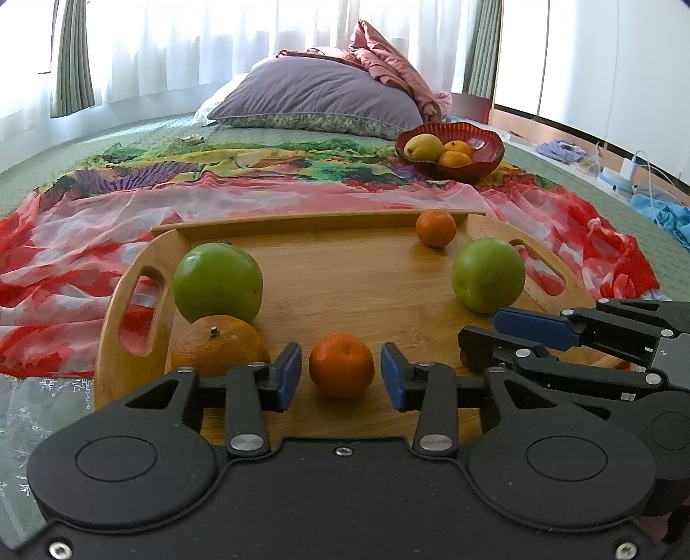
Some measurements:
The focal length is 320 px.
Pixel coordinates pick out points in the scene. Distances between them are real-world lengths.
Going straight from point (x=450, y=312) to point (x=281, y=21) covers 162.5 cm.
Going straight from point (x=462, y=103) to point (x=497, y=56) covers 37.9 cm.
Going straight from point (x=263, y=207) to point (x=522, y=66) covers 159.4 cm.
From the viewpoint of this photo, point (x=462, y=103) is 161.1 cm away.
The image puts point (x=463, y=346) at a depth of 17.4 cm.
